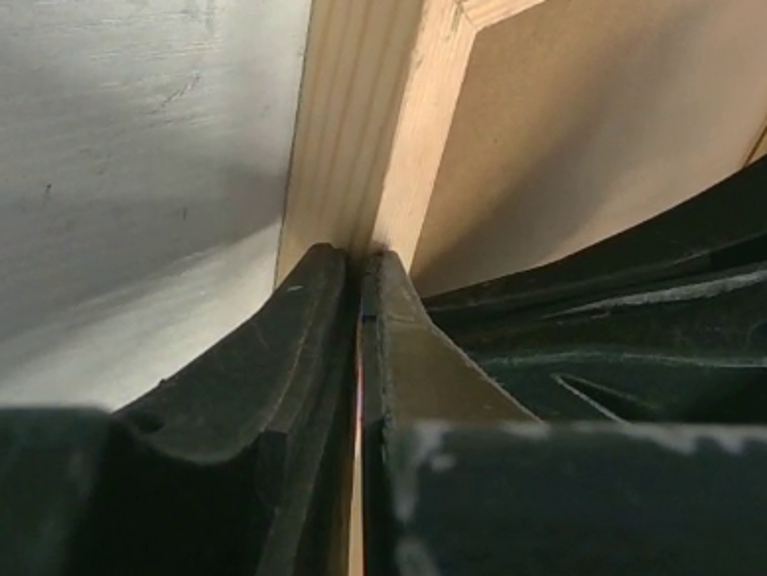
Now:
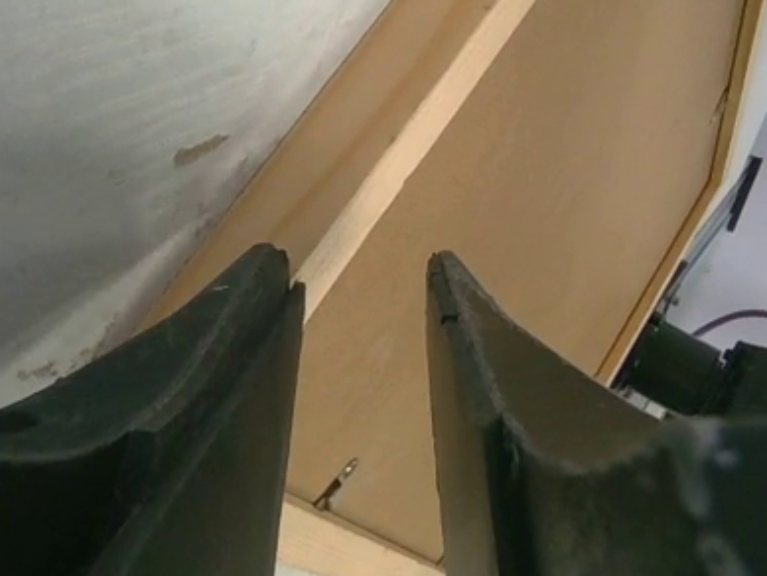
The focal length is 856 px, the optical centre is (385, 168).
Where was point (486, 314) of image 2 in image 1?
on the gripper
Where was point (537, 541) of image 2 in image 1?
on the gripper
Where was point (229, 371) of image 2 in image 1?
on the gripper
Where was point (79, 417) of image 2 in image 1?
on the gripper
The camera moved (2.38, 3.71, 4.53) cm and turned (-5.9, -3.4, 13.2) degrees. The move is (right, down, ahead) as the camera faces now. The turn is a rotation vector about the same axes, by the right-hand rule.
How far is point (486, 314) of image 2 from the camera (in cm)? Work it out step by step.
In image 1: it moves with the camera, so can't triangulate
Depth ≈ 10.9 cm
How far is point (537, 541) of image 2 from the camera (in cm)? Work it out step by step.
In image 1: it moves with the camera, so can't triangulate
Depth ≈ 4.9 cm
